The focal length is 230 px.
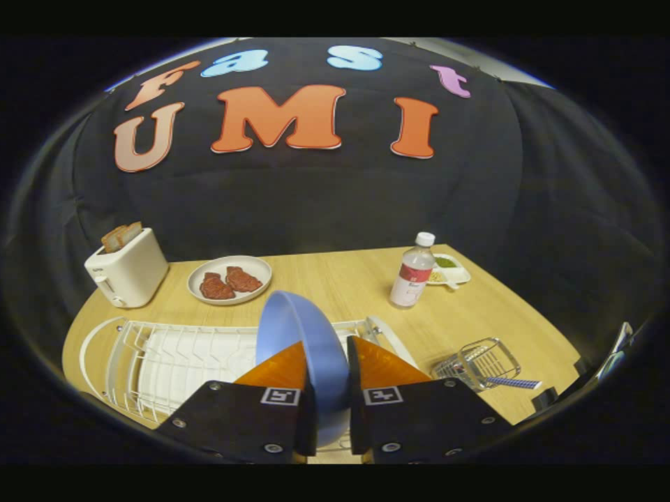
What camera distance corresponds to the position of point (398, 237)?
709 mm

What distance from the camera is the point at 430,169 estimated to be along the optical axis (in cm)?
60.9

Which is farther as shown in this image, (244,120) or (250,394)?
(244,120)

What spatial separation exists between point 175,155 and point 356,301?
63.2 centimetres

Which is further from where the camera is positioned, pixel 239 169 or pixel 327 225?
pixel 327 225

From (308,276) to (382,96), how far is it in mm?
584

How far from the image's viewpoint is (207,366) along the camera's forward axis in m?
0.261

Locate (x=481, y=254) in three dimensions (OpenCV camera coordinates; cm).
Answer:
(61.9, 0.8, 82.2)

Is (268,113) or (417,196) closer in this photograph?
(268,113)

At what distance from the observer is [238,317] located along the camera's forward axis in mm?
379

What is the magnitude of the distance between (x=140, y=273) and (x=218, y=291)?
0.197 meters

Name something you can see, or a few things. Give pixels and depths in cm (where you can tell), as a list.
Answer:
- pale dish (229, 279): 47.1 cm
- white toaster (127, 268): 32.2 cm
- small wire basket (483, 362)
- small white tray (453, 273): 51.6 cm
- white dish rack (179, 359): 26.0 cm
- wooden table (347, 279): 51.6 cm

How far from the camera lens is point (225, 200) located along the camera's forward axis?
0.557 meters

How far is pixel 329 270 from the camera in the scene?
550mm

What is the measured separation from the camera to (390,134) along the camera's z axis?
1.768 feet

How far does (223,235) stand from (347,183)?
39.0 cm

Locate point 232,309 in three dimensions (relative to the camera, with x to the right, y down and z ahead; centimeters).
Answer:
(-19.8, 12.8, 39.9)

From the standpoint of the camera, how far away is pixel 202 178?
513 millimetres
